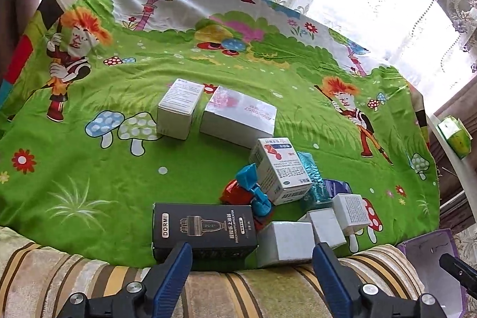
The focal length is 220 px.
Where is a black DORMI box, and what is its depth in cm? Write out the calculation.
Position in the image: (216, 230)
Opposite edges: (202, 204), (205, 258)
Span in pixels = √((205 − 202)² + (258 − 204)²) = 54 px
True span ≈ 4.3 cm
Distance = focal length × true span ÷ span in pixels = 220 × 4.3 ÷ 54 = 17.5 cm
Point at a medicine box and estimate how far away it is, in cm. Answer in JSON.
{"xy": [175, 109], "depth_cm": 21.4}
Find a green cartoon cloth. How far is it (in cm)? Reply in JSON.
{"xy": [73, 170], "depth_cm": 17.0}
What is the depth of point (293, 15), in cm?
47.1
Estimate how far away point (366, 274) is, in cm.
17.8
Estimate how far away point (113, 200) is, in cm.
17.9
